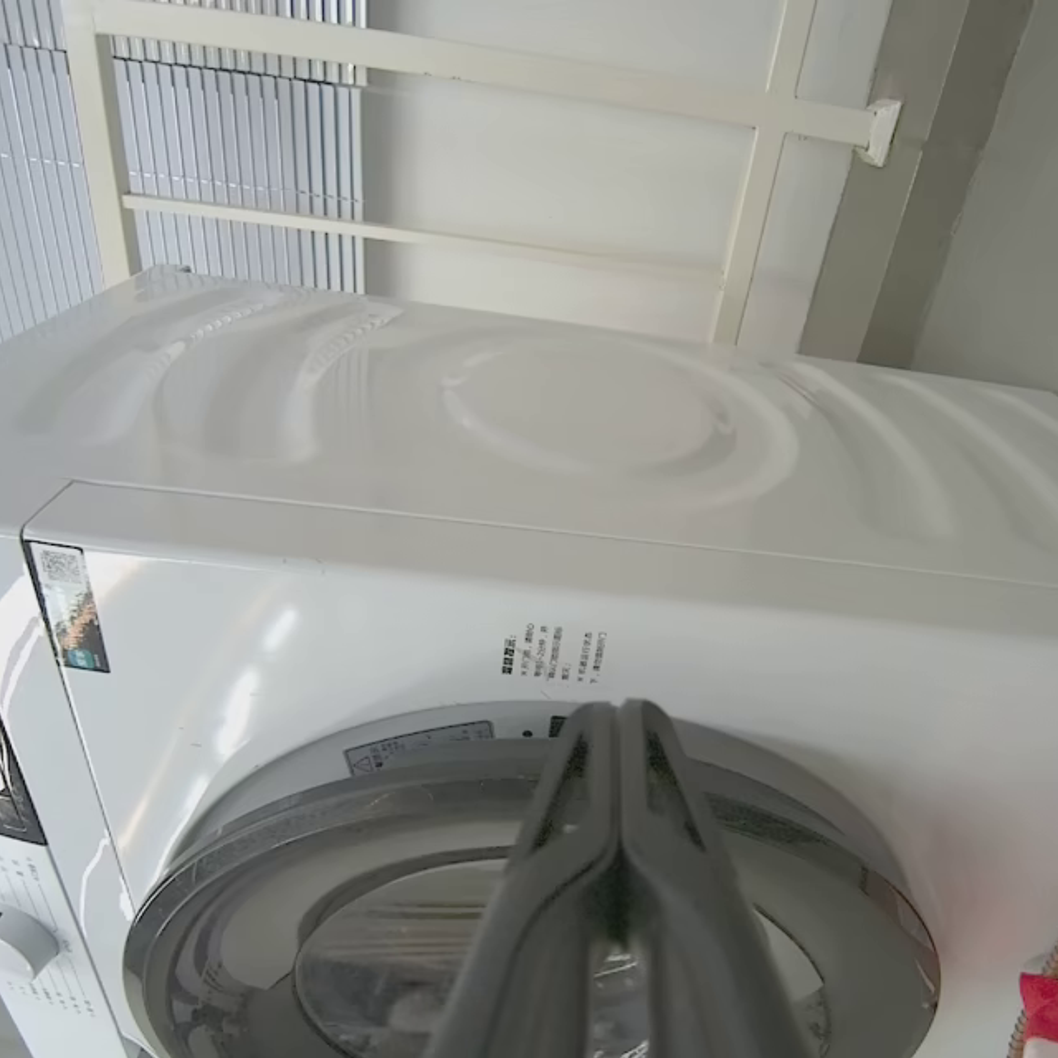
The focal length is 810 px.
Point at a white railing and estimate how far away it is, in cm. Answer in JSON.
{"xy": [766, 109], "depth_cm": 94.1}
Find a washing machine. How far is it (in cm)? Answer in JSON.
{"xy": [237, 559], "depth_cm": 34.7}
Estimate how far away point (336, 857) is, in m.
0.40
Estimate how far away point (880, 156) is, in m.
0.93
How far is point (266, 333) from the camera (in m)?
0.59
